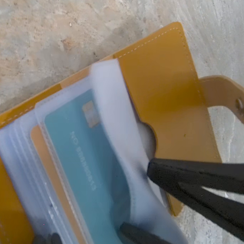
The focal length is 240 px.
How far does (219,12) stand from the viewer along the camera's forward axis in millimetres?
363

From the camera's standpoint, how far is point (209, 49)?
1.013 feet

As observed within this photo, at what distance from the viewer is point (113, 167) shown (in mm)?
120

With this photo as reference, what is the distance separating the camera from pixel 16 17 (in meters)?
0.10

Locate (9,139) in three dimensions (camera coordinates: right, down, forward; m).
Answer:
(-0.042, 0.006, 0.083)

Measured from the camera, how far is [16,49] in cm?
10.1

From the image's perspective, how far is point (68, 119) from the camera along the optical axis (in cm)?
10.3

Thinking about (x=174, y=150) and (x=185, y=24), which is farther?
(x=185, y=24)

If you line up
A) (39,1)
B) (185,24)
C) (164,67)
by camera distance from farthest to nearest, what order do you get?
(185,24)
(164,67)
(39,1)

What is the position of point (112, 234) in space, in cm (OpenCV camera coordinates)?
(-0.6, 4.8, 11.6)

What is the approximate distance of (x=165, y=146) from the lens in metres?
0.16

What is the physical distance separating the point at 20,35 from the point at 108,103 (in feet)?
0.17

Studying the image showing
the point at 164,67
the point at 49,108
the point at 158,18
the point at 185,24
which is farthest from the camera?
the point at 185,24

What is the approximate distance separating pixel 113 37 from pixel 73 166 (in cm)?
9.6

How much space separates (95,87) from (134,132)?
3.5 centimetres

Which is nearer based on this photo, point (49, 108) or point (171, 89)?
point (49, 108)

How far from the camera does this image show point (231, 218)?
138 millimetres

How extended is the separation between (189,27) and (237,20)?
19.1 centimetres

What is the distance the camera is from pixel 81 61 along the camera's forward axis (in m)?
0.14

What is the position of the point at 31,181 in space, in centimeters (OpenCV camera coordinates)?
(-3.5, 2.2, 8.9)

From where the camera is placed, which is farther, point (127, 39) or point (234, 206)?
point (127, 39)

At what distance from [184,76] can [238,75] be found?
8.96 inches
